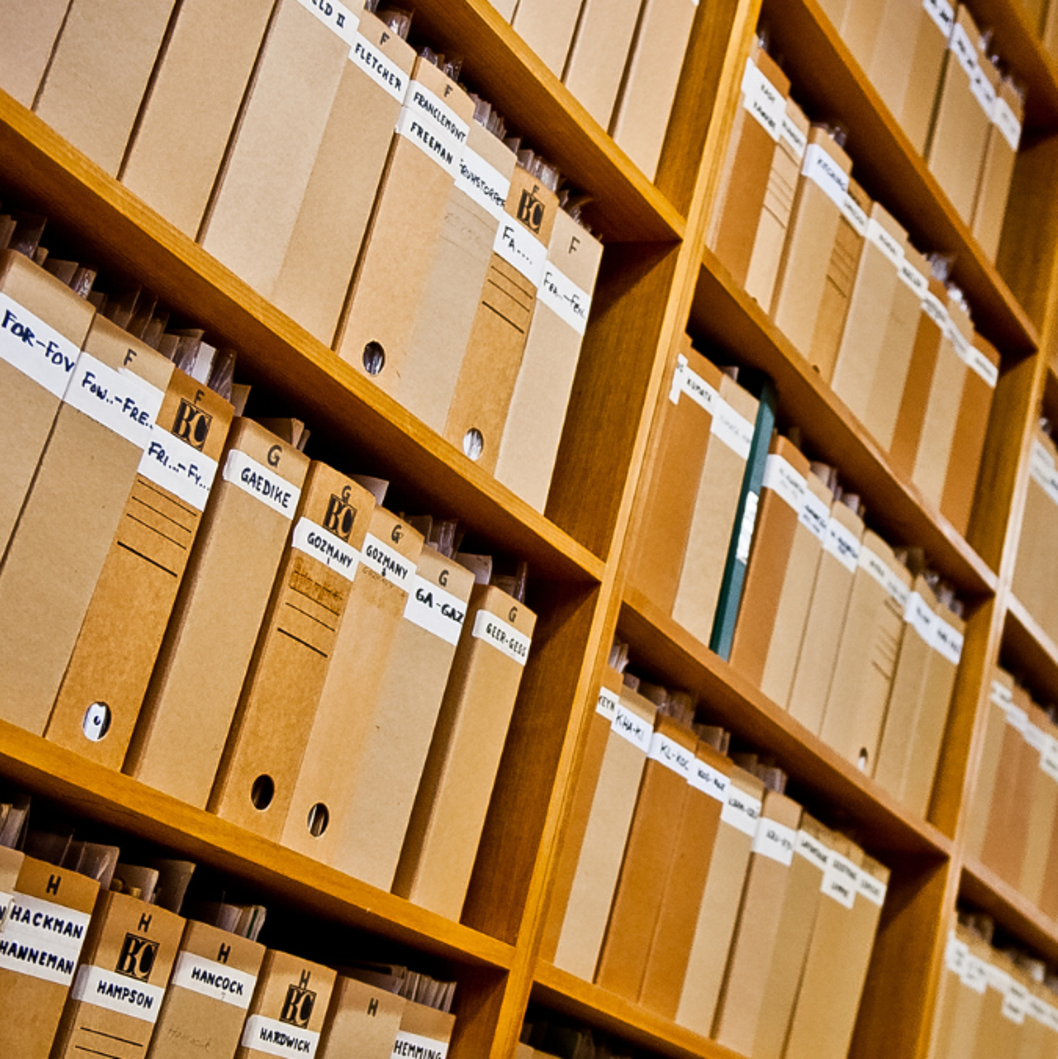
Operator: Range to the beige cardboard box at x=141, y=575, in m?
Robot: 1.856 m
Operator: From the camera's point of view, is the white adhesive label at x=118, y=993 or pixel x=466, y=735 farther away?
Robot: pixel x=466, y=735
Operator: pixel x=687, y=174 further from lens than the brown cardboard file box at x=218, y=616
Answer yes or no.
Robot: yes
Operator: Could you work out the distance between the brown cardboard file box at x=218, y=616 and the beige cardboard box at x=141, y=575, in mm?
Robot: 93 mm
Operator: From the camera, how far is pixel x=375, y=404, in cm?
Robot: 206.8 cm
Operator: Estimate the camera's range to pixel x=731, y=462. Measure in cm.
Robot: 258.9 cm
